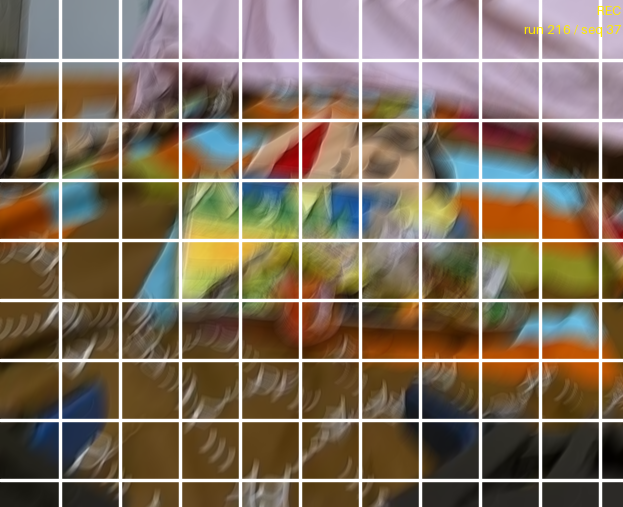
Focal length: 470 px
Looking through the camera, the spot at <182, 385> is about two hundred seventy-eight millimetres away.
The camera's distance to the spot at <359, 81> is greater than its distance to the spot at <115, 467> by six hundred twenty-six millimetres.
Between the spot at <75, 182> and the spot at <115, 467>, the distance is two hundred eighty-nine millimetres.
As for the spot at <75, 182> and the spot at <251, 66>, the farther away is the spot at <251, 66>.
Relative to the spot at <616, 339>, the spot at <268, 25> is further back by four hundred ninety-nine millimetres.
